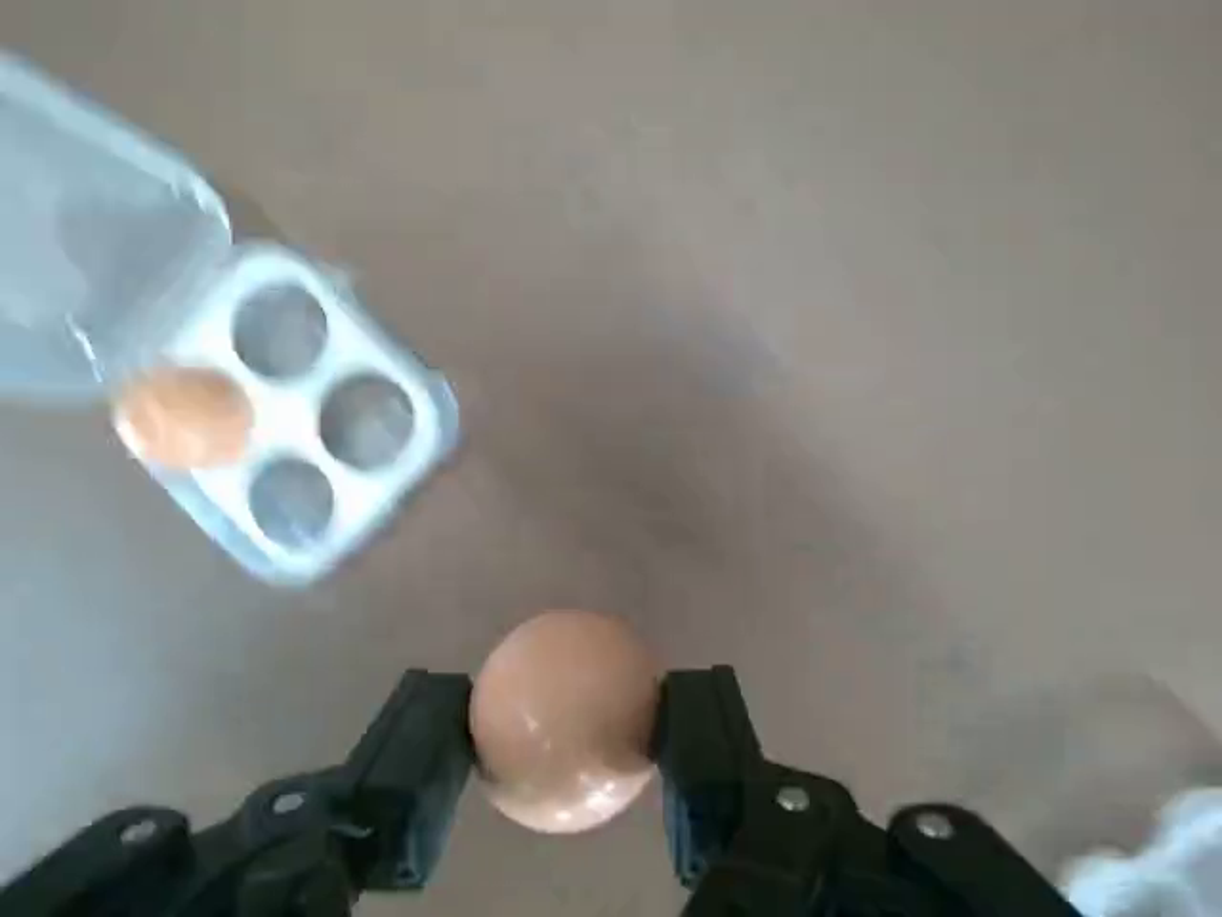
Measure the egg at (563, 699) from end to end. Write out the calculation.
Real size ≈ 3.9 cm
Opposite edges: (555, 832), (570, 611)
Size in the image = √((570 − 555)² + (832 − 611)²) = 222 px
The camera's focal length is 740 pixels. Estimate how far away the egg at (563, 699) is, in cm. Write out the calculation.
Distance = focal length × real size ÷ size in the image = 740 × 3.9 ÷ 222 = 13.0 cm
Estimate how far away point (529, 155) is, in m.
0.283
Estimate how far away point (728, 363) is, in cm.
28.8
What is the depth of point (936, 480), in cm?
28.7
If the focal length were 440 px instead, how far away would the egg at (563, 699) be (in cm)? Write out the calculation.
Distance = focal length × real size ÷ size in the image = 440 × 3.9 ÷ 222 = 7.7 cm
